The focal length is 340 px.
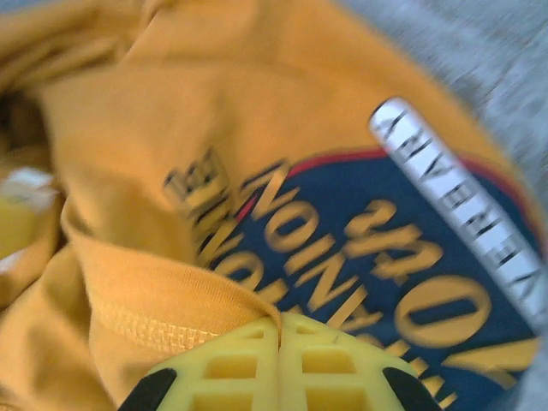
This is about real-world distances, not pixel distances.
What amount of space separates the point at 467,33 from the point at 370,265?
146 mm

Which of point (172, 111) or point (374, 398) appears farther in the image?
point (172, 111)

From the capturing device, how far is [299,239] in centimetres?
14.9

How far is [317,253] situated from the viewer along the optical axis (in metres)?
0.148

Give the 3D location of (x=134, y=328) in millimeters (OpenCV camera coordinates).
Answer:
(-41, 36, 98)

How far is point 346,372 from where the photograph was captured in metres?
0.072

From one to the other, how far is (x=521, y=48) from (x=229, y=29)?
158mm

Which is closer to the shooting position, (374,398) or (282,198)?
(374,398)

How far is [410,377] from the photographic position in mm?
60

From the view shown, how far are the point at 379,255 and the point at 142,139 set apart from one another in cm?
11.1

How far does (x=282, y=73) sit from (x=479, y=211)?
0.110m

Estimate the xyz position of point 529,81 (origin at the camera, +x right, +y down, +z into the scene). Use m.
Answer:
(0.136, -0.066, 0.176)

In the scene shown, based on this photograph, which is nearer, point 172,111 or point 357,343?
point 357,343

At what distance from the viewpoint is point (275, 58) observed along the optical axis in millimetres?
165

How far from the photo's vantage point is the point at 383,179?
6.13 inches

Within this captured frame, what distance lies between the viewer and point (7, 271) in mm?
126

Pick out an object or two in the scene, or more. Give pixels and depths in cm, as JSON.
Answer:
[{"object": "t-shirt", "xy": [163, 295], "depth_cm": 9.5}]

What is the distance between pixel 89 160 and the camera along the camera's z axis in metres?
0.134
